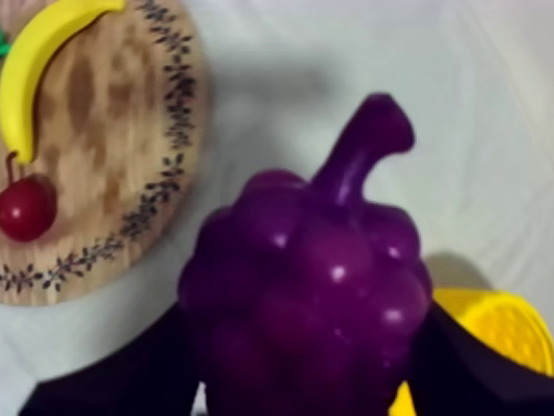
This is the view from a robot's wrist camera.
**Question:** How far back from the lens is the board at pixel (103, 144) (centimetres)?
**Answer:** It's about 31.2 cm away.

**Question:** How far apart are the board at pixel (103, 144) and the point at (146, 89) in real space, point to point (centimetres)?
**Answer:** About 5.4 cm apart.

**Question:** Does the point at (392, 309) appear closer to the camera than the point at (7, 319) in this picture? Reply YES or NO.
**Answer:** YES

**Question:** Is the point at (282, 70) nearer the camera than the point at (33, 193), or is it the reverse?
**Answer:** The point at (33, 193) is closer to the camera.

